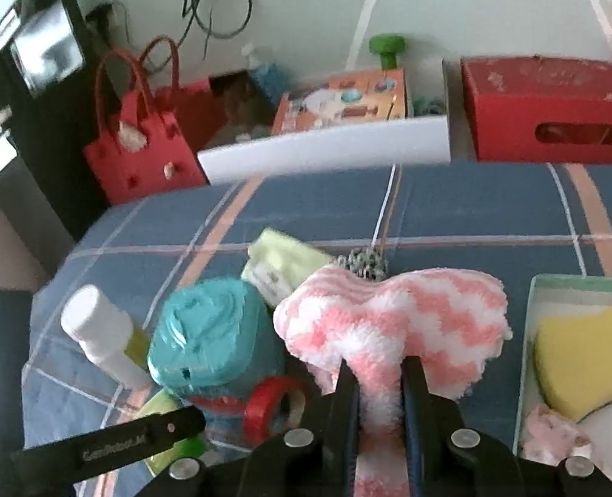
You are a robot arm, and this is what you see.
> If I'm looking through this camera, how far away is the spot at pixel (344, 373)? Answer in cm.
About 11.0 centimeters.
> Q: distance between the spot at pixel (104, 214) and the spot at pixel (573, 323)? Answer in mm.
Best guess: 746 millimeters.
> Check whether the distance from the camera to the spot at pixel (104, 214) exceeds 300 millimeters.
yep
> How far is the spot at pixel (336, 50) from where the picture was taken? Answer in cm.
The spot at pixel (336, 50) sits about 71.5 centimeters away.
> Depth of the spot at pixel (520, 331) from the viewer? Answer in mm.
Estimated at 242 millimeters.
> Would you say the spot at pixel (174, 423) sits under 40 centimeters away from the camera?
yep
